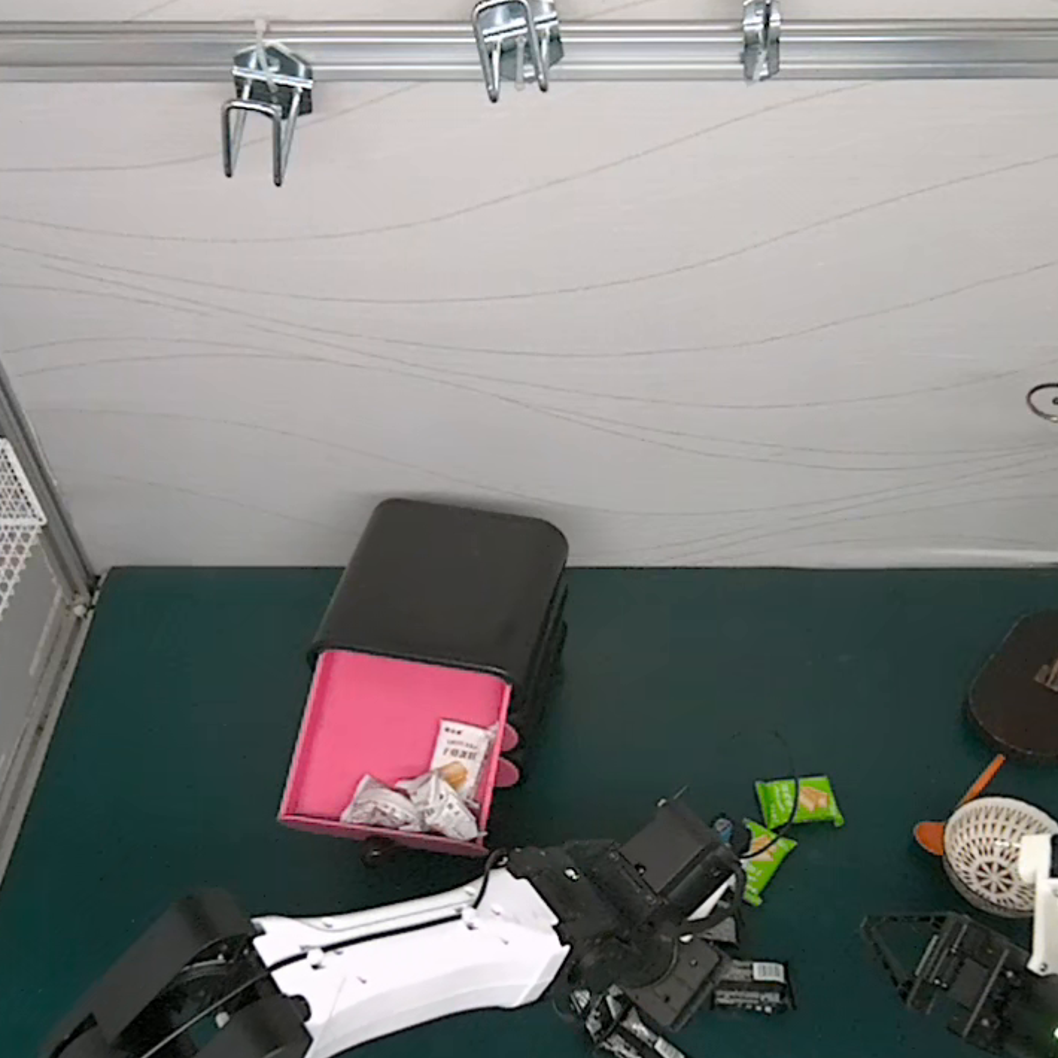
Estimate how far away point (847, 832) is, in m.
1.02
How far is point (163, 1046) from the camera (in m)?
0.45
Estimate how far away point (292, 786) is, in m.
0.91
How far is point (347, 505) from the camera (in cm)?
119.6
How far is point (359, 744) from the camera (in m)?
0.94
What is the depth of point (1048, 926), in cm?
66.4
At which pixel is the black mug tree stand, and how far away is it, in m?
(1051, 687), 1.123 m
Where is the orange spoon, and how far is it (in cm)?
(930, 836), 100.6 cm
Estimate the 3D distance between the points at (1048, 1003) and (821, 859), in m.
0.38
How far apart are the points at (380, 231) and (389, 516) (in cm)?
25.7
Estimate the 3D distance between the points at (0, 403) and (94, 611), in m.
0.25
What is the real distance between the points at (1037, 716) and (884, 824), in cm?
22.3
